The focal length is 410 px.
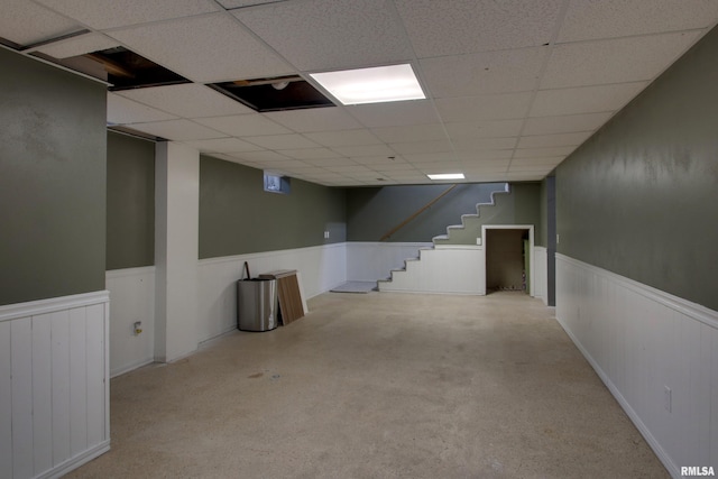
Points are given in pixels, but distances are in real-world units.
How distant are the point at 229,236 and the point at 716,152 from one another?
496cm

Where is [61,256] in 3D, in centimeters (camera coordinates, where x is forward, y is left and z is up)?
(232, 170, -10)

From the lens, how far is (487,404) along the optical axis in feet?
10.5

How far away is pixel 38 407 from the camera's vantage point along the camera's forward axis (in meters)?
2.21

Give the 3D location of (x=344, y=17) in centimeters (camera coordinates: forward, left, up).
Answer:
(175, 6, 95)

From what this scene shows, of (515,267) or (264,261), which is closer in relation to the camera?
(264,261)

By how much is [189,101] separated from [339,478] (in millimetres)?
2626

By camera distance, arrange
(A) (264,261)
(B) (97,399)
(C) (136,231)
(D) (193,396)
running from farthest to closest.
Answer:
1. (A) (264,261)
2. (C) (136,231)
3. (D) (193,396)
4. (B) (97,399)

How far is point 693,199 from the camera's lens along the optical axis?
2.03 m

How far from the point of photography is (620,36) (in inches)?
75.0

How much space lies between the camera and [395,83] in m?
2.64

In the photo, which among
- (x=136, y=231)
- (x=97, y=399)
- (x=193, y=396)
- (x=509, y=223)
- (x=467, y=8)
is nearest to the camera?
(x=467, y=8)

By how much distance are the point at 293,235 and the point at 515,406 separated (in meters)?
4.99

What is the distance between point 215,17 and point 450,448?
2706 mm

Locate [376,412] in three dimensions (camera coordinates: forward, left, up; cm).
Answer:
(309, -13, -131)

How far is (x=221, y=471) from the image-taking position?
7.68ft

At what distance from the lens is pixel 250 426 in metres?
2.88

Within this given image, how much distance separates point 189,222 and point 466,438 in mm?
3517

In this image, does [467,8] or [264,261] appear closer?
[467,8]

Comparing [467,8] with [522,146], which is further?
[522,146]

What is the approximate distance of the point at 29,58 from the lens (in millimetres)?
2156

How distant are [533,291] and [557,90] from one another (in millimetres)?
6151

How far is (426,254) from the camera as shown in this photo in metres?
8.66
